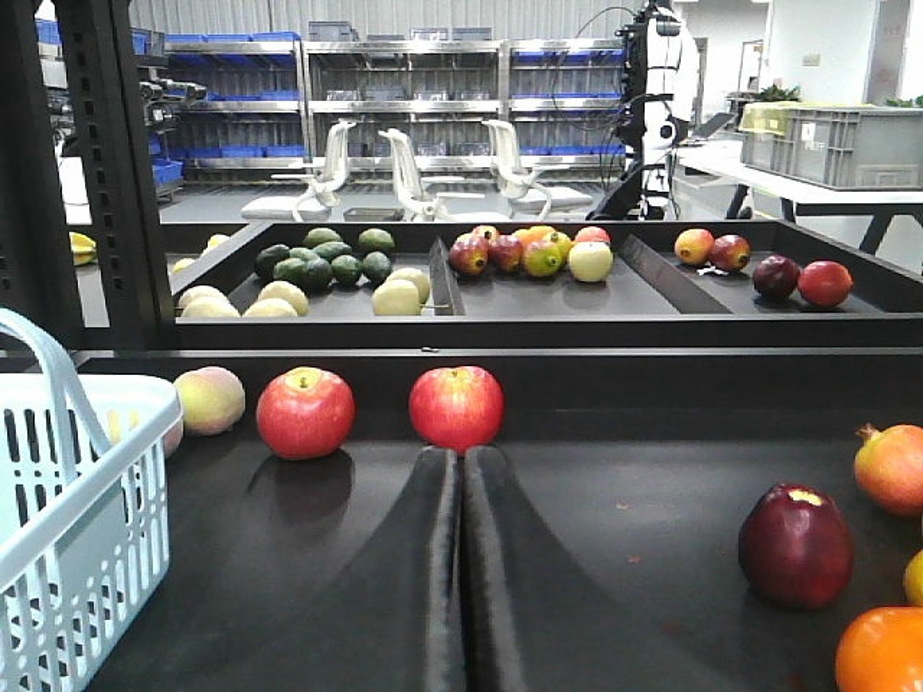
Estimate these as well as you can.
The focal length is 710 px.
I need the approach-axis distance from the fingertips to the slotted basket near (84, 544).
about 25.7 centimetres
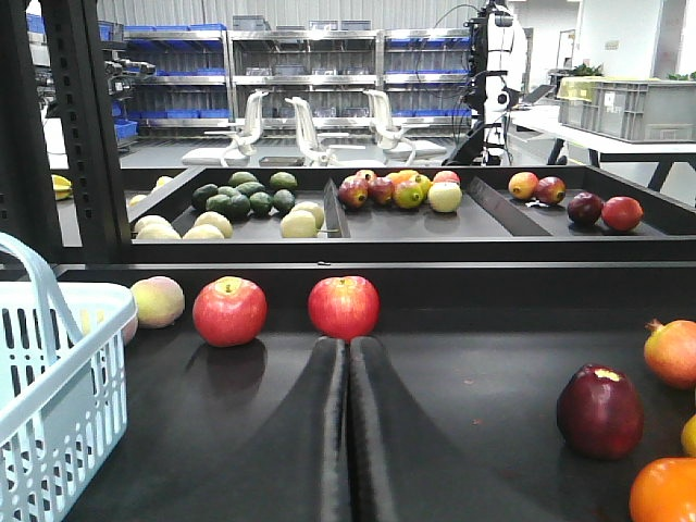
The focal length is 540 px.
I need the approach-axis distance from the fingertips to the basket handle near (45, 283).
about 25.9 centimetres
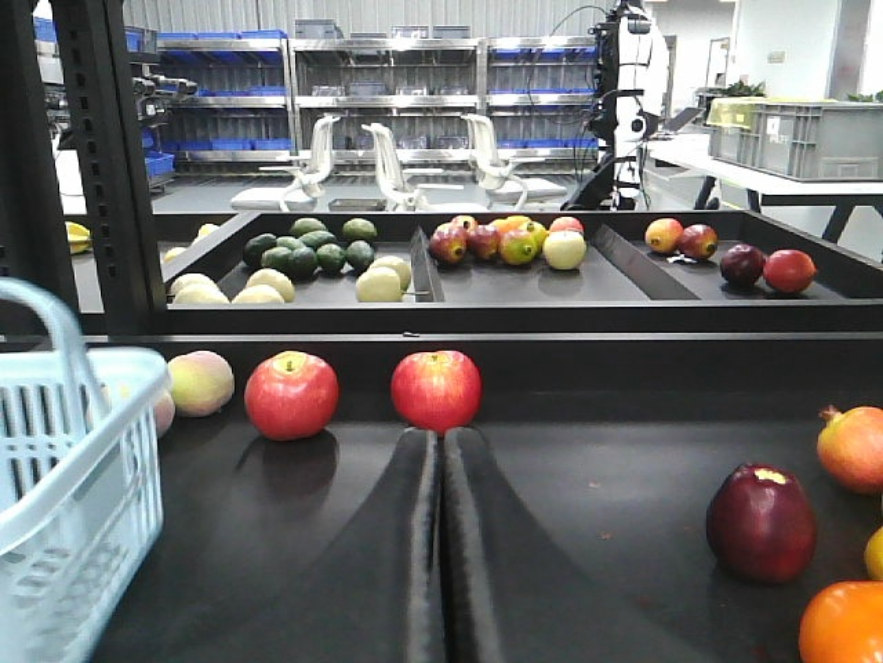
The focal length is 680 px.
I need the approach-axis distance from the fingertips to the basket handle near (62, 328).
about 33.6 centimetres
